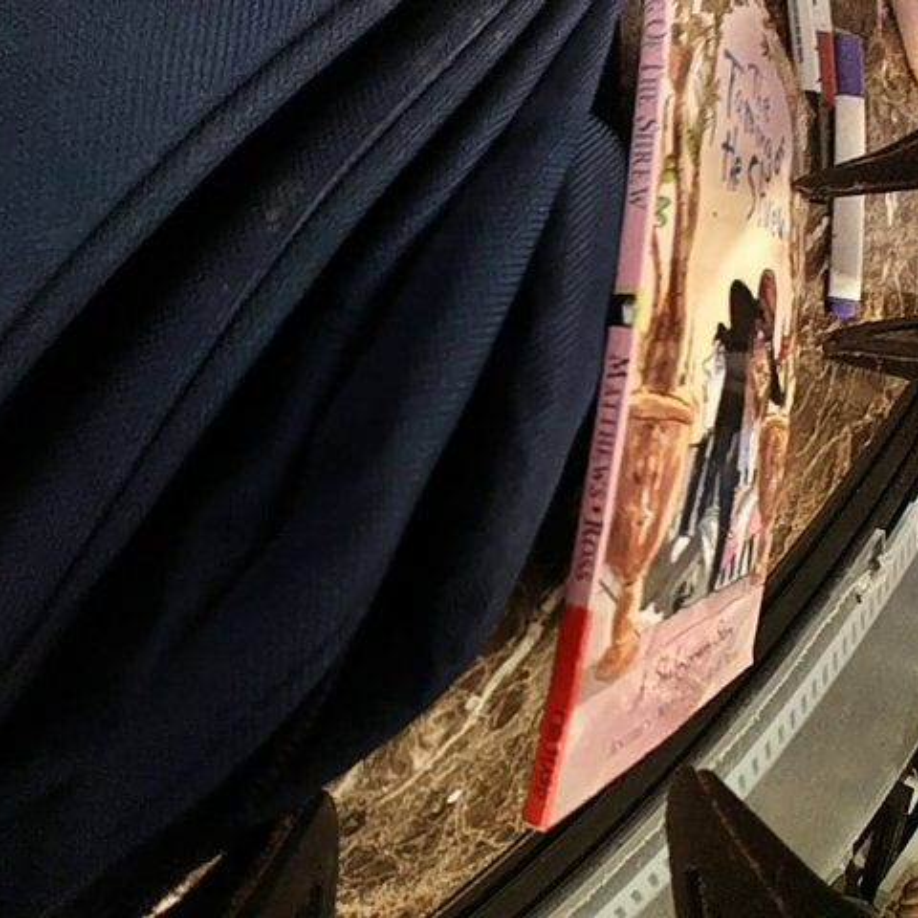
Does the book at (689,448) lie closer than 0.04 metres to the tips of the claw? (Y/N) N
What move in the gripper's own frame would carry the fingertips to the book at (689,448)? 0.039 metres right, 0.036 metres up, 0.060 metres forward
